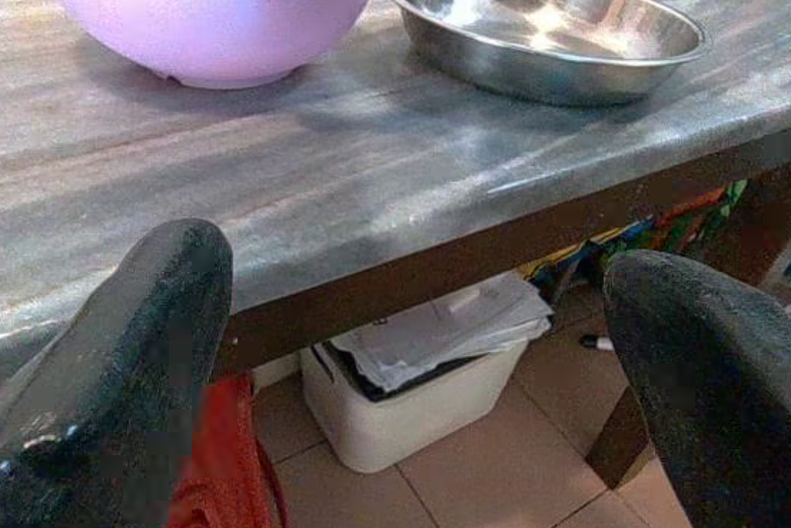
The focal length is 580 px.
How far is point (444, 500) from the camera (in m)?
0.870
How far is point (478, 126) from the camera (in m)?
0.241
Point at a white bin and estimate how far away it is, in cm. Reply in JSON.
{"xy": [369, 434], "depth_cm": 77.1}
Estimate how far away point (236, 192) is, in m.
0.186
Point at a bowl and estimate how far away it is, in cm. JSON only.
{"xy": [554, 39], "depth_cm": 32.0}
